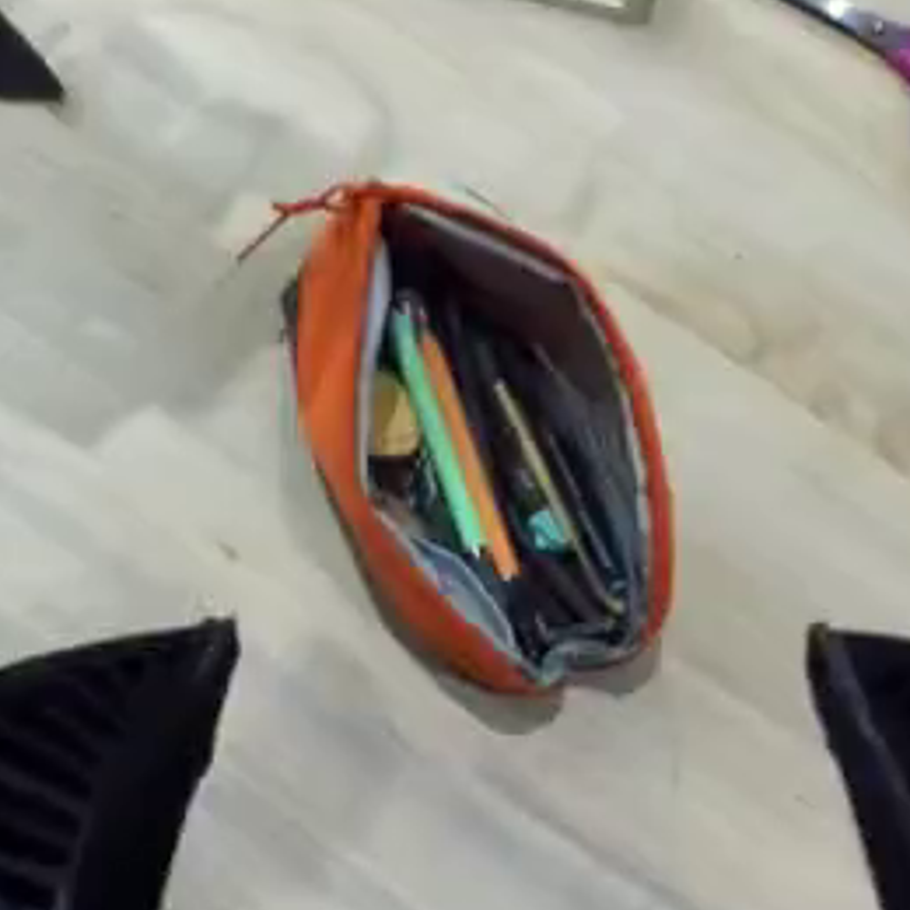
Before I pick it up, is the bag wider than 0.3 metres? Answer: no
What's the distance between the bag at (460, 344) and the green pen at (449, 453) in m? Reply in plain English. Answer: As the crow flies, the bag at (460, 344) to the green pen at (449, 453) is 0.054 metres.
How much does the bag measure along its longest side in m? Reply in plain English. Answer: Based on the photo, the length of the bag is estimated at 0.204 metres.
